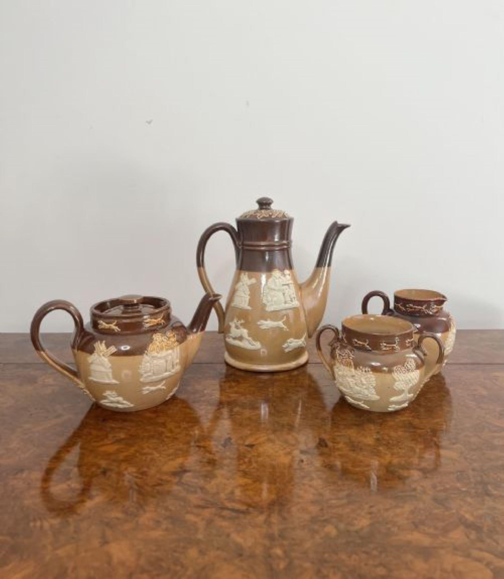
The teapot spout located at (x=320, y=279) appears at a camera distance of 35.7 inches.
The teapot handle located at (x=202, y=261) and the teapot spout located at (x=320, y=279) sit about 5.5 inches from each other.
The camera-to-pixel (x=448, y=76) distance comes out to 41.2 inches.
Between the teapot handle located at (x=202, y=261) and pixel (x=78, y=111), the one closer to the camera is the teapot handle located at (x=202, y=261).
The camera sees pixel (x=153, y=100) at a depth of 41.6 inches.
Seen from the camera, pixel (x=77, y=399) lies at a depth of 32.3 inches.
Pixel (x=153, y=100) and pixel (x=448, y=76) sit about 15.7 inches from each other.
